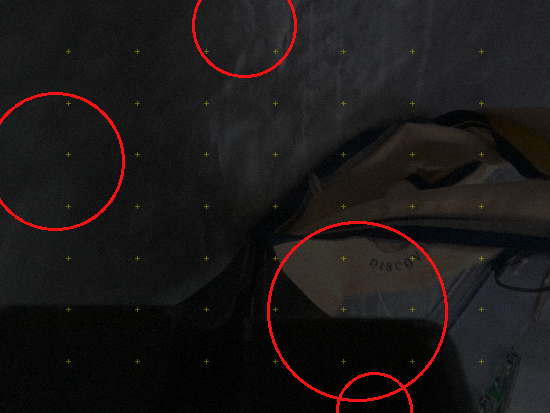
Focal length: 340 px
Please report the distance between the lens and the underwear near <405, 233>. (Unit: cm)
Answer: About 14.2 centimetres
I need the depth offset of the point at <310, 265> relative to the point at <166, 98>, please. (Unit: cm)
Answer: About 4.8 centimetres
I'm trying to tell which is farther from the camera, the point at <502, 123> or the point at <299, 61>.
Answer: The point at <502, 123>
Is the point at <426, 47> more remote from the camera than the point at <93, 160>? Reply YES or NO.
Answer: YES
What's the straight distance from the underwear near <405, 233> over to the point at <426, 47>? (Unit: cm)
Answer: About 12.9 centimetres
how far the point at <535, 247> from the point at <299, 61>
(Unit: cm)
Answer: About 11.9 centimetres
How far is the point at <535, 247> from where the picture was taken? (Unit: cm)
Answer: About 12.5 centimetres
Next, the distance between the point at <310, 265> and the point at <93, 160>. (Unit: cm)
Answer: About 10.5 centimetres
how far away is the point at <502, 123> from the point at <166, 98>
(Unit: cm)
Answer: About 18.0 centimetres
